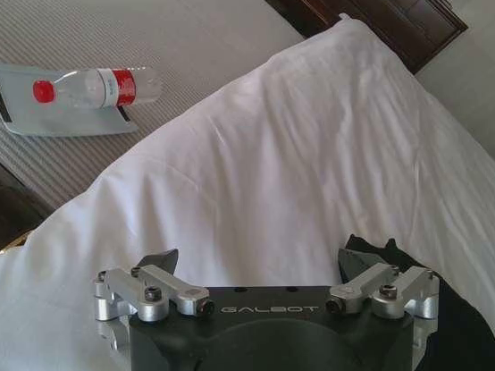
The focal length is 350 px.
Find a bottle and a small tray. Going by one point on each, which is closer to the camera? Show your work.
Bottle: pixel (100, 88), depth ≈ 56.1 cm
Small tray: pixel (25, 116), depth ≈ 49.8 cm
Depths: 49.8 < 56.1
Answer: small tray
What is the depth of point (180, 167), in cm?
35.9
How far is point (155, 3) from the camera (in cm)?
95.6
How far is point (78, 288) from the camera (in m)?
0.23
